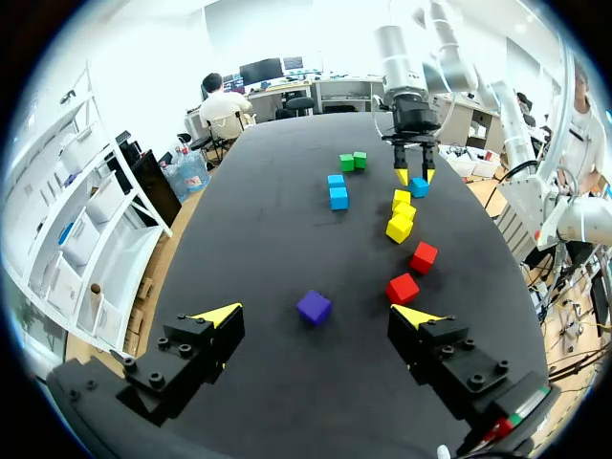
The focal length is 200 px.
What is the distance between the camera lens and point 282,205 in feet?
1.309

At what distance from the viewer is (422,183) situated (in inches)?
14.24

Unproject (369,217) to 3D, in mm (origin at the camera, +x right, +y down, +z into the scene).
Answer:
(98, -29, 353)

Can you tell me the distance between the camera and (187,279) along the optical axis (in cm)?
29.8

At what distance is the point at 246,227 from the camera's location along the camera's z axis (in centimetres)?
36.8

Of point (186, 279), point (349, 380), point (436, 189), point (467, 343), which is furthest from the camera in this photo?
point (436, 189)

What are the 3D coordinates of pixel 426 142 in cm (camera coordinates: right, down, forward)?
(22.7, -18.9, 33.8)

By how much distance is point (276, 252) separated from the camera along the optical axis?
0.322 m

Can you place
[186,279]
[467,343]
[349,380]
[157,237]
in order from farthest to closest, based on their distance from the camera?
1. [157,237]
2. [186,279]
3. [349,380]
4. [467,343]

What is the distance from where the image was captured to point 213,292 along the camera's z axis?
280mm

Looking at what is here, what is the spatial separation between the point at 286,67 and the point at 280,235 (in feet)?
9.545

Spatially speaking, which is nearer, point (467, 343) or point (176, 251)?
point (467, 343)

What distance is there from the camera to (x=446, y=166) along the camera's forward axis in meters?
0.452

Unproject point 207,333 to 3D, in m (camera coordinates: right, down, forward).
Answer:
(-0.045, 0.041, 0.068)

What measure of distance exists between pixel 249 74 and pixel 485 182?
10.916 feet

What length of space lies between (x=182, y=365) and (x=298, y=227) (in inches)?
12.30

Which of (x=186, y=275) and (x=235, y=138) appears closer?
(x=186, y=275)

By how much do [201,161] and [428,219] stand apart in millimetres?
2203

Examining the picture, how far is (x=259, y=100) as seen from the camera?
2.424 meters

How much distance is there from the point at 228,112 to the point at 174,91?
1277 mm

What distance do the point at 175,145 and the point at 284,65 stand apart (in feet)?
6.004

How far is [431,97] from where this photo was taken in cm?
149.3

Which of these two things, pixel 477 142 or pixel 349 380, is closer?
pixel 349 380
